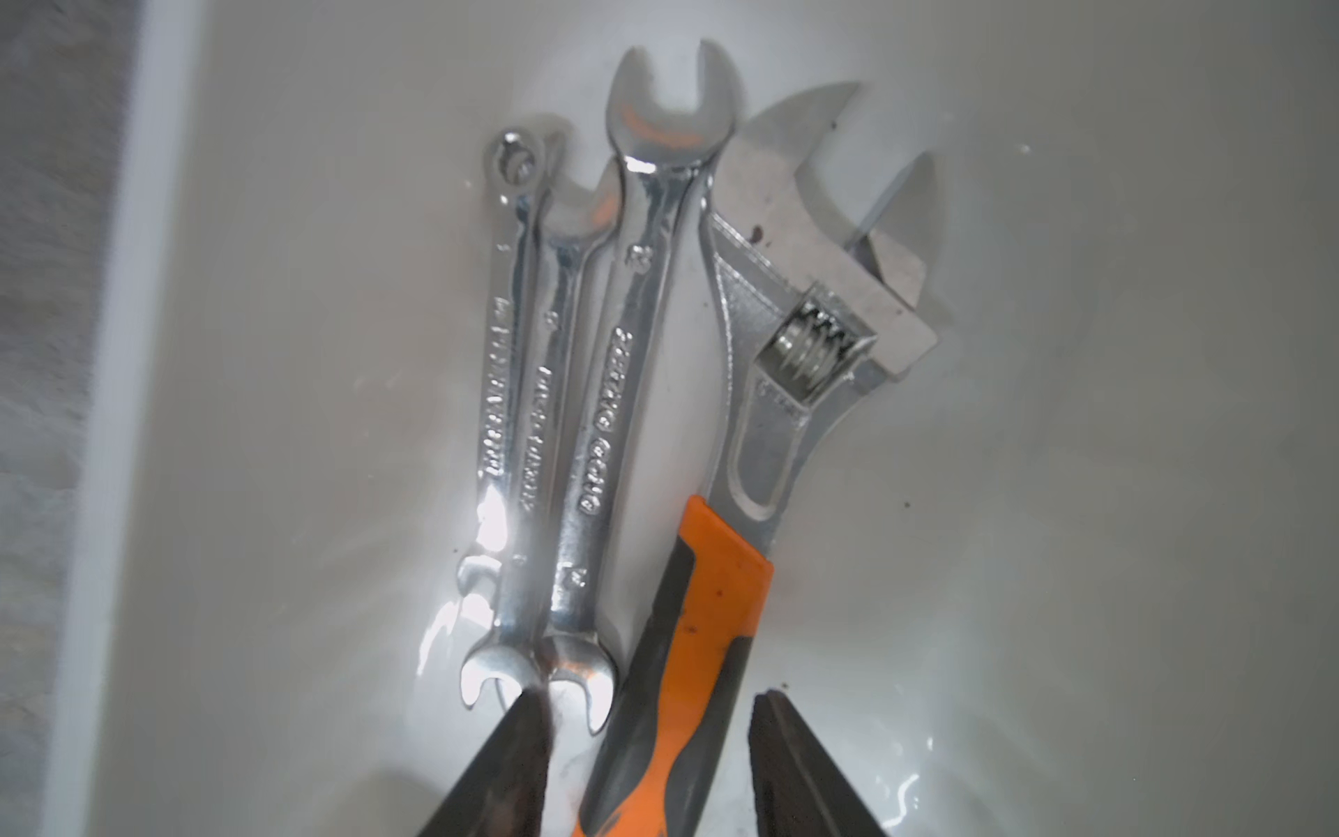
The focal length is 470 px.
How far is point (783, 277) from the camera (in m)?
0.104
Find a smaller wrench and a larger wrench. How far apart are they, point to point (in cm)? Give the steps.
Smaller wrench: at (579, 219), depth ≈ 10.4 cm
Larger wrench: at (667, 146), depth ≈ 10.0 cm
Difference across the image ≈ 2.3 cm
Depth difference = 10.4 - 10.0 = 0.4 cm
Total distance = √(difference across the image² + depth difference²) = √(2.3² + 0.4²) = 2.3 cm
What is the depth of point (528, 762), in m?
0.078
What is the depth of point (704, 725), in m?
0.124
